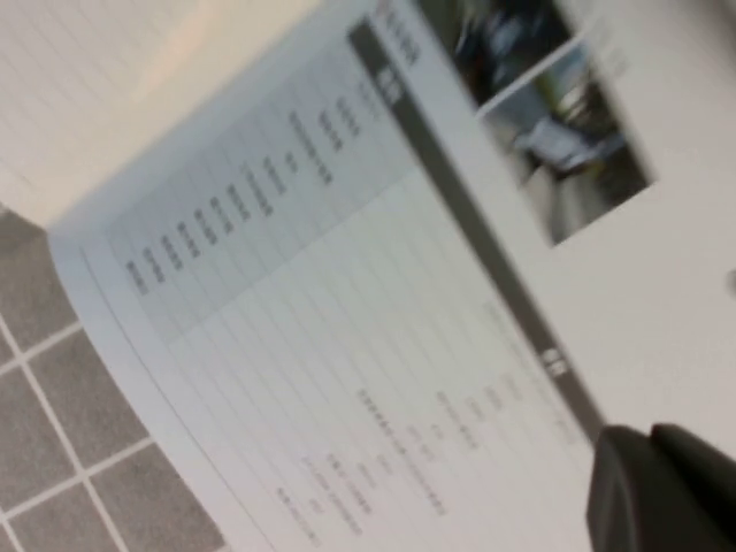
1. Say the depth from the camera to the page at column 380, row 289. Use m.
0.202
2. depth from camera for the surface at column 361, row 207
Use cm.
19.9
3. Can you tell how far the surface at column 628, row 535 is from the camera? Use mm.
88
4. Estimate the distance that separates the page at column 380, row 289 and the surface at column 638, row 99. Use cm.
8.5
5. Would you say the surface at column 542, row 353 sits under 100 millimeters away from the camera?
no
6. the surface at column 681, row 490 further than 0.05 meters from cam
yes
